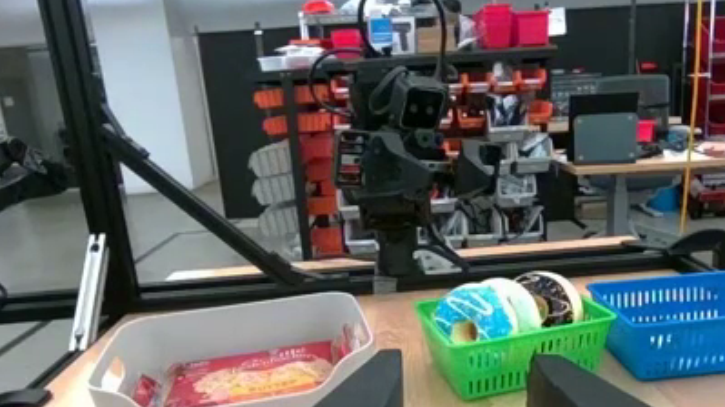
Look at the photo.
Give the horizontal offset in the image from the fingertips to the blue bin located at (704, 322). Right: 9.0 inches.
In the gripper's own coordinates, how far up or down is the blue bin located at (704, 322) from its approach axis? Down: 5.8 inches.
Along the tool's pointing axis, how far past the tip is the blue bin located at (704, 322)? 13.1 inches.
